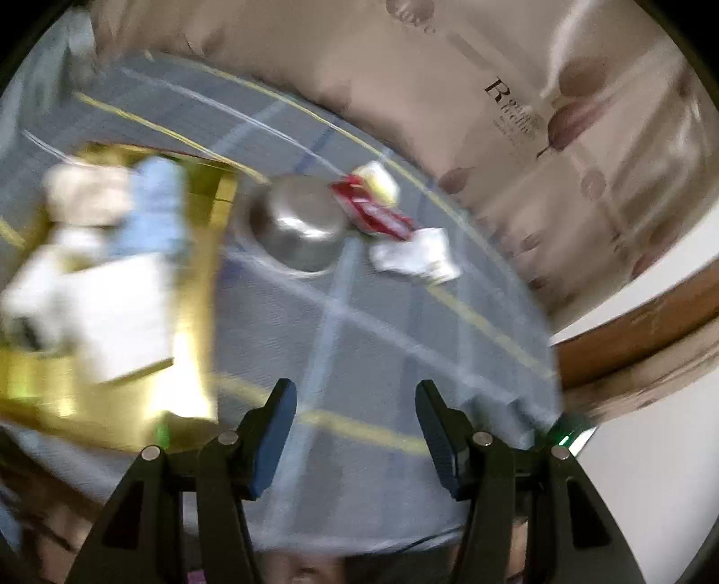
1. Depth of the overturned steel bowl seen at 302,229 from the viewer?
24.9 cm
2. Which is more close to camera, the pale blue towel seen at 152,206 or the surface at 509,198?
the pale blue towel seen at 152,206
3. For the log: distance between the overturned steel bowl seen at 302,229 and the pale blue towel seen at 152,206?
13.9 cm
